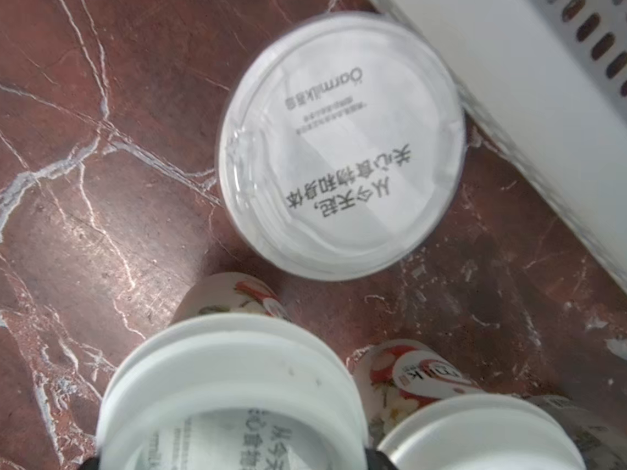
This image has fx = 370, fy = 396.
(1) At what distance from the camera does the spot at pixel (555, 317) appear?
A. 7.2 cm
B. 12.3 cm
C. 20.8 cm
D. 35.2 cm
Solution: C
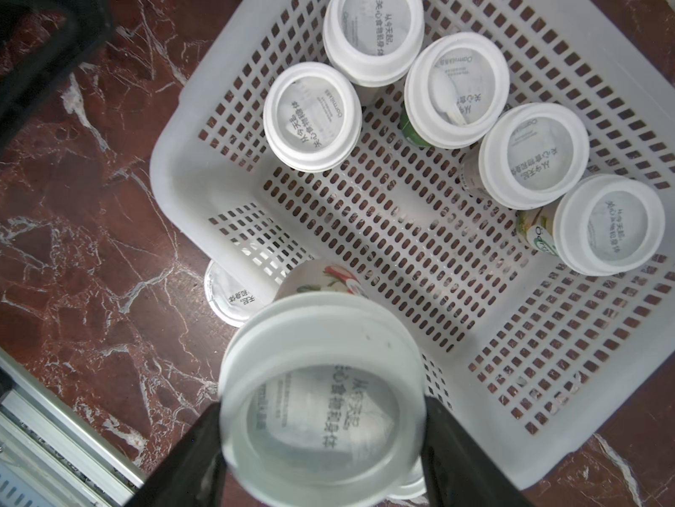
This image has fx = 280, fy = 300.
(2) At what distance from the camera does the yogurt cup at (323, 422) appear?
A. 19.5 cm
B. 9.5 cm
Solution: B
